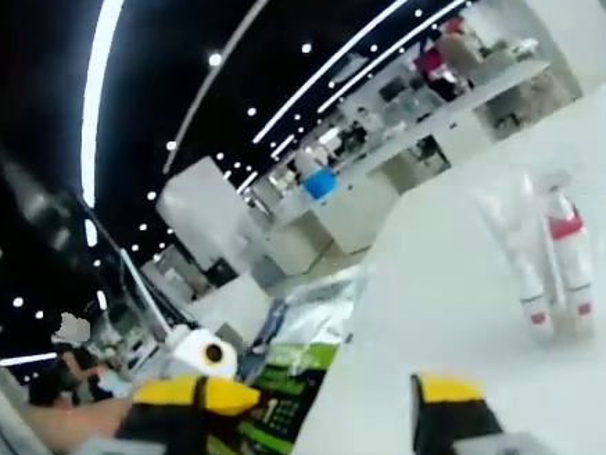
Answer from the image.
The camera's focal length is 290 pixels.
(1) Range to the green printed pack located at (289,391)?
Solution: 14.6 centimeters
(2) Depth comparison between the surface at (230,89) and the surface at (337,389): which is farther?
Solution: the surface at (230,89)
(3) From this vantage point, how far off is the surface at (119,197)?
Solution: 388.6 centimeters
(4) How far does the surface at (497,164) lie from the point of view of this shot?
Solution: 69.0 centimeters
(5) Need the closer of the surface at (487,196) and the surface at (480,167) to the camera.
Solution: the surface at (487,196)
